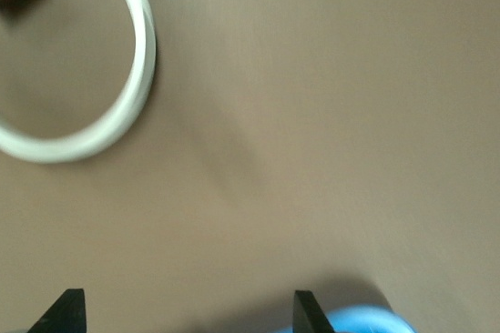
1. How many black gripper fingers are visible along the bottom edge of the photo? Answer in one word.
Two
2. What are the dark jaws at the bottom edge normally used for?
They are normally used to grasp and hold objects.
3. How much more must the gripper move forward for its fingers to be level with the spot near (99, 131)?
3.7 inches
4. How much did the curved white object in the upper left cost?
The photo doesn't show its price, so I can't tell.
